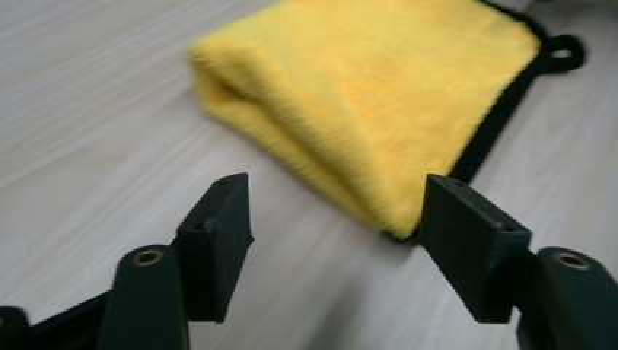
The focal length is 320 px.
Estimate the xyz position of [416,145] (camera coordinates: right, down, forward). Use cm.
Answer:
(5.5, -1.6, 16.4)

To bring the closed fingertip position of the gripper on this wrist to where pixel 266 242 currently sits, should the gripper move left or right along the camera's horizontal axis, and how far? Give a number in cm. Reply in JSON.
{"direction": "left", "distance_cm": 2.9}

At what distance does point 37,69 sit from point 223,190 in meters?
0.17

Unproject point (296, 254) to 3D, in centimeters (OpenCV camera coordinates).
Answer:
(-0.6, 3.5, 13.9)

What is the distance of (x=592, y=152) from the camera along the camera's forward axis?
0.19 metres

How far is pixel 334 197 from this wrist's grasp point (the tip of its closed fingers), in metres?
0.04

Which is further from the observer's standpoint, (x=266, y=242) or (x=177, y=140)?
(x=177, y=140)

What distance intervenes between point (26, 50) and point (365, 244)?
8.77 inches

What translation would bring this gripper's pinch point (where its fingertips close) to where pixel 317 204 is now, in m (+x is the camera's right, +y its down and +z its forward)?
(-0.006, 0.007, 0.039)

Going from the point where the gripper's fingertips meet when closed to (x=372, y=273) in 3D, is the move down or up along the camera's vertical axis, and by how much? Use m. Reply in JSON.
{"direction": "down", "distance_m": 0.035}

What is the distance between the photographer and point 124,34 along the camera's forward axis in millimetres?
201

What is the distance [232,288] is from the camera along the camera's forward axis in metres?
0.08

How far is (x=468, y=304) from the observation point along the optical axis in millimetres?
80

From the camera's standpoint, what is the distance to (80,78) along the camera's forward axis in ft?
0.58

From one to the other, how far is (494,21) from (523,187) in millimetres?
133

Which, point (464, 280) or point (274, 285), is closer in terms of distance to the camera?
point (464, 280)

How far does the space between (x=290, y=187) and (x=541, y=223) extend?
0.416ft

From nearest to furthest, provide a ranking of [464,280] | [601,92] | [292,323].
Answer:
[464,280] → [292,323] → [601,92]

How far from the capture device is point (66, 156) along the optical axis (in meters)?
0.15

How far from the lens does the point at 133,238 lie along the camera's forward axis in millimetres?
135

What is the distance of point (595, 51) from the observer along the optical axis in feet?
0.79

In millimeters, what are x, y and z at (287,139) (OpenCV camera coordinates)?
(-10, -18, 154)

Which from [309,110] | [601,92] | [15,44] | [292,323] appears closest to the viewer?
[292,323]

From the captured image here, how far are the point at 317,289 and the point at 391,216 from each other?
45 mm

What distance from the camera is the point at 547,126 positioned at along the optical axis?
194 millimetres

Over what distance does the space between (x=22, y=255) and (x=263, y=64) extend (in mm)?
130

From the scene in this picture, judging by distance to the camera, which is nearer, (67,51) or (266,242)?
(266,242)
